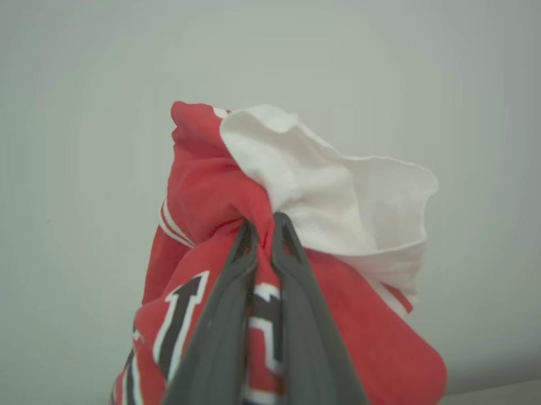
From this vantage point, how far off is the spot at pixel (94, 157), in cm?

Around 34.1 cm

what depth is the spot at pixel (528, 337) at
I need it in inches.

Around 21.7 in

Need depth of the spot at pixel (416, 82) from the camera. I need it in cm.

Around 38.0 cm

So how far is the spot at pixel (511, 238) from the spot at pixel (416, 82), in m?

Around 0.336 m

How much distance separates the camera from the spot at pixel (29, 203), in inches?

Around 13.5 in

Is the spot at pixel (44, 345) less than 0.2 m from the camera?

No

